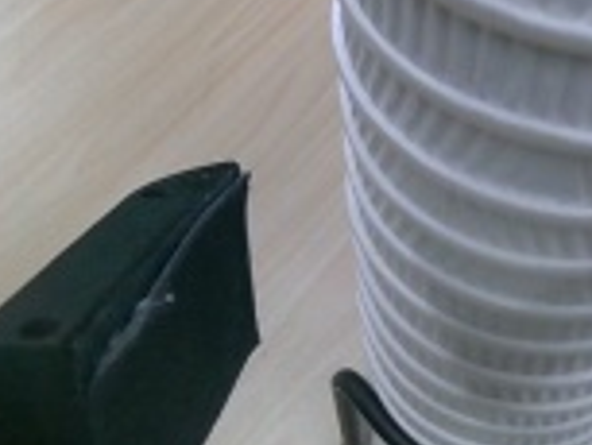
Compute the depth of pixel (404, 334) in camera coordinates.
0.171 m.
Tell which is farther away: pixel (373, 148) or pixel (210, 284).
Pixel (373, 148).
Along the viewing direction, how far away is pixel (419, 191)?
0.130 m.
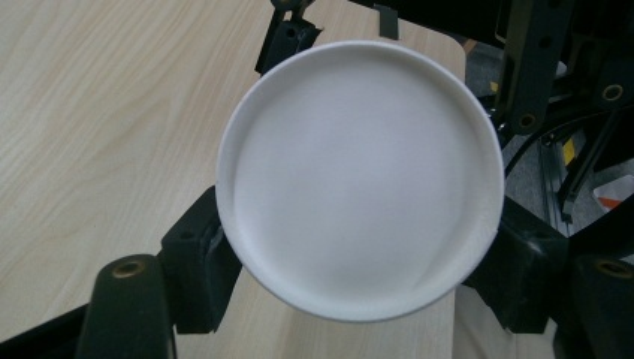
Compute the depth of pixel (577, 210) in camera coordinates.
1.102 m.
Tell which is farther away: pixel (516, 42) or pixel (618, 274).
Pixel (516, 42).
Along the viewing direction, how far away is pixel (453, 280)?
0.071 m.
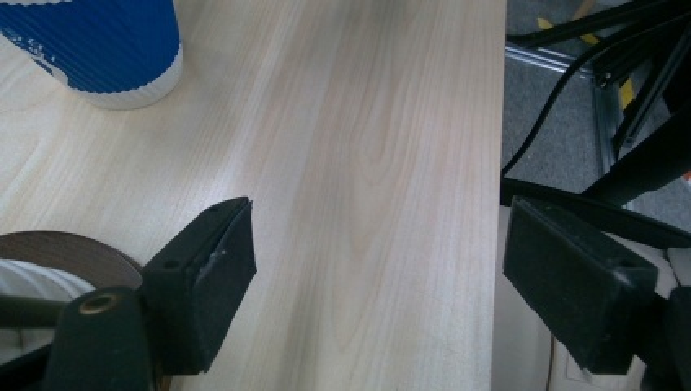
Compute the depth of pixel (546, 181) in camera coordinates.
1.016 m.
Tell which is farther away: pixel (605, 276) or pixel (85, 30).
Pixel (85, 30).
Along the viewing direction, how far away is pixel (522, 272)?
0.091 m.
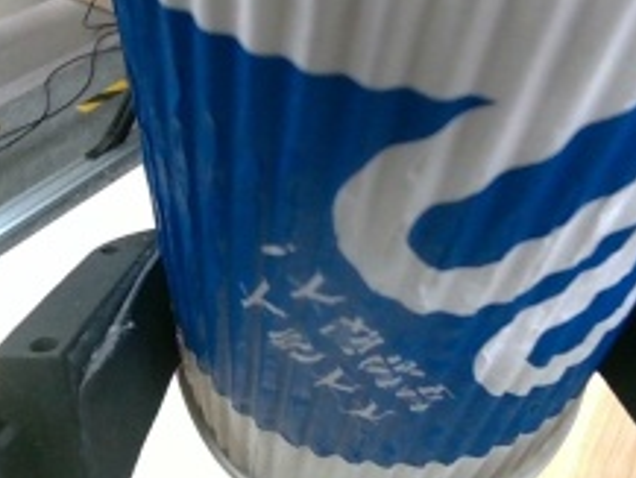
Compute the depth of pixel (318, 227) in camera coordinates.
0.053 m.
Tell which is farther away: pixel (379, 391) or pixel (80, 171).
Pixel (80, 171).
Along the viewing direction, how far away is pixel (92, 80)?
1.951 m.
